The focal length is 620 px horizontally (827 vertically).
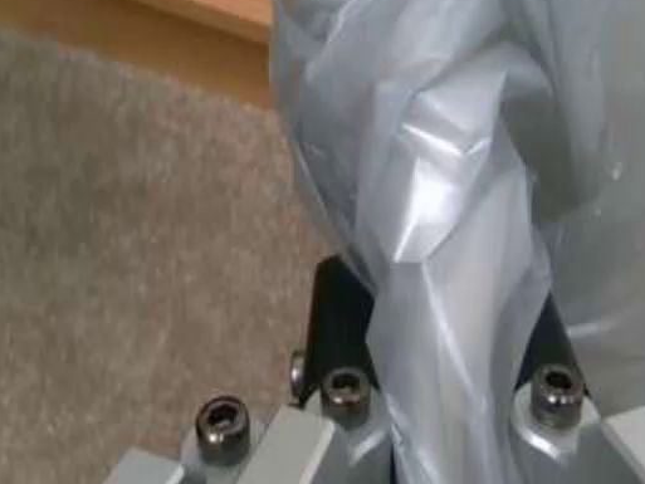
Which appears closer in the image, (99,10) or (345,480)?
(345,480)

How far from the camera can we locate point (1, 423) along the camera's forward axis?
1.083 ft

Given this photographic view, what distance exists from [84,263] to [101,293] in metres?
0.018

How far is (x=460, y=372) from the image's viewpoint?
0.099 m

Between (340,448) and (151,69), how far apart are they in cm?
39.2

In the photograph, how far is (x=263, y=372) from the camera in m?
0.375

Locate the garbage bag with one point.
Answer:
(636,94)

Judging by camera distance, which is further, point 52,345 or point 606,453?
point 52,345

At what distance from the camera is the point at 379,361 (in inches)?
4.25

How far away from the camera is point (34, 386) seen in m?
0.341

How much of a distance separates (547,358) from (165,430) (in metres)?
0.279

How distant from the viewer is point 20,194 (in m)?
0.386

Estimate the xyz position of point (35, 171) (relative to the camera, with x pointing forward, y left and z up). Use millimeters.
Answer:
(395, 179, 33)

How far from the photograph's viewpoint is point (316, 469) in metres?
0.082

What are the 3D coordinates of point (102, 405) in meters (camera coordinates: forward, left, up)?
(0.345, 0.120, -0.067)

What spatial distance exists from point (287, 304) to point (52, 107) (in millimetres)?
185

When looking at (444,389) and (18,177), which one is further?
(18,177)

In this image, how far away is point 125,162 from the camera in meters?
0.411
